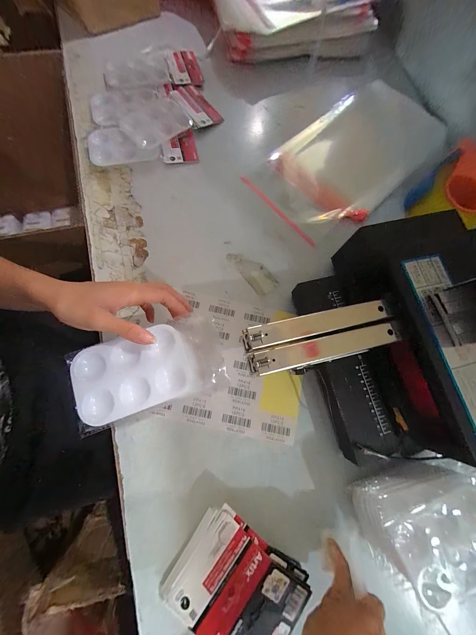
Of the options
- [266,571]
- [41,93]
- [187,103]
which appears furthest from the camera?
[41,93]

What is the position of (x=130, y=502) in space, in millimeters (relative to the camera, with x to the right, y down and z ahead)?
(-144, 248, 302)

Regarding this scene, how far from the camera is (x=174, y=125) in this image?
1.438 ft

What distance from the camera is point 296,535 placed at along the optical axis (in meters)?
0.298

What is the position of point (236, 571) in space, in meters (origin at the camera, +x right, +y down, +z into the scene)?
(-0.002, 0.286, 0.253)

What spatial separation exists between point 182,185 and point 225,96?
0.309m

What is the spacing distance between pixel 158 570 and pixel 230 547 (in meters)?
0.111

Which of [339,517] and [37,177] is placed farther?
[37,177]

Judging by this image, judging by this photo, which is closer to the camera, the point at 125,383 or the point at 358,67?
the point at 125,383

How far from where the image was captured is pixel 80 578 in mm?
372

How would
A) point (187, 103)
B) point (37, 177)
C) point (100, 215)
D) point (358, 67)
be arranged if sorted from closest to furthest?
point (100, 215) → point (187, 103) → point (358, 67) → point (37, 177)

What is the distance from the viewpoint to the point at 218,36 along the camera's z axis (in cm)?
57.7

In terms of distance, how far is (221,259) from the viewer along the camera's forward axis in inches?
15.83

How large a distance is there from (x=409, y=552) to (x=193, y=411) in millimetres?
287

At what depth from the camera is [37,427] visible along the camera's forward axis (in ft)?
1.280

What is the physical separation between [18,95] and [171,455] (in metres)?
0.979

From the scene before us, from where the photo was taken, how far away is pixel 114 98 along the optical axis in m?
0.452

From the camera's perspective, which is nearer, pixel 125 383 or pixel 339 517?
pixel 125 383

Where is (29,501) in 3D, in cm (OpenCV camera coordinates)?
(-32.6, 28.7, 35.1)

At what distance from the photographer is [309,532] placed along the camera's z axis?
0.979ft

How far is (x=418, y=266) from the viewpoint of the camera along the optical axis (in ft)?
0.910

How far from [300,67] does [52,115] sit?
2.208 feet

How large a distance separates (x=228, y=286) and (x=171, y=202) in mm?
197
